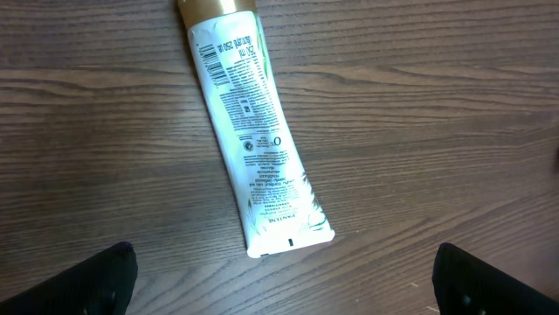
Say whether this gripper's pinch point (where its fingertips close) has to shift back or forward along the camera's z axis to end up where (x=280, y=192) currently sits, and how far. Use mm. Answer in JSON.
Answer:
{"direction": "forward", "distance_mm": 122}

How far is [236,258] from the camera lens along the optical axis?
0.25 metres

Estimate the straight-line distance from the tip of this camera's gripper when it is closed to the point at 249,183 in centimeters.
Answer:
12.8

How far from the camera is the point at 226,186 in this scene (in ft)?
0.78

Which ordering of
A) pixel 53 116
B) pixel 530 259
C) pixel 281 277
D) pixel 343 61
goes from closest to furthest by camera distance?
1. pixel 53 116
2. pixel 343 61
3. pixel 281 277
4. pixel 530 259

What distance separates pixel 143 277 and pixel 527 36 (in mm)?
461

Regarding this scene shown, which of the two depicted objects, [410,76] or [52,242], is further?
[410,76]

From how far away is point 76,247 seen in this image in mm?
209

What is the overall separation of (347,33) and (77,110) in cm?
21.7

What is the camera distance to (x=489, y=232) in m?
0.36

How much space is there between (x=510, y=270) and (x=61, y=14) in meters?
0.57

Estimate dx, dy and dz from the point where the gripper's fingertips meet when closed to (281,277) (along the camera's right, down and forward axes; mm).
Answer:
(2, 81, 178)

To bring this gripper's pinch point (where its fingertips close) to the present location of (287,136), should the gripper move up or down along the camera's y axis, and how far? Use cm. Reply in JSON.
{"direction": "up", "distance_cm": 4.9}

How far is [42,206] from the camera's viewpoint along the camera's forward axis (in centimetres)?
19.6

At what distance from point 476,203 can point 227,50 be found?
0.34 m

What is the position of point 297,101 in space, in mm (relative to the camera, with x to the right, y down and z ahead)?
(14, -49, 242)

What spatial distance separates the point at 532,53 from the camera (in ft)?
1.06

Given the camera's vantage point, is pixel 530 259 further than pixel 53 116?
Yes

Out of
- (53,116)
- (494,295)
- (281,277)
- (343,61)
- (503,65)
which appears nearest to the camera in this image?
(494,295)

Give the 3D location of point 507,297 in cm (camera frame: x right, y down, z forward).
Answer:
(5.0, 3.1, 6.2)

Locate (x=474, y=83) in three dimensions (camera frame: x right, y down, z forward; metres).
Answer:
(0.209, -0.081, 0.304)

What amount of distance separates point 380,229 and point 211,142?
0.20 meters

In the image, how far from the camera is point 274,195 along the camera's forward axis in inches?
8.64

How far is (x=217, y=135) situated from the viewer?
22.5 centimetres

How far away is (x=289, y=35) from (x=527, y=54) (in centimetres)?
29.1

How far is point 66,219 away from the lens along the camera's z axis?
0.20 meters

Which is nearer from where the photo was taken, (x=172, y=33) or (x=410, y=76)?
(x=172, y=33)
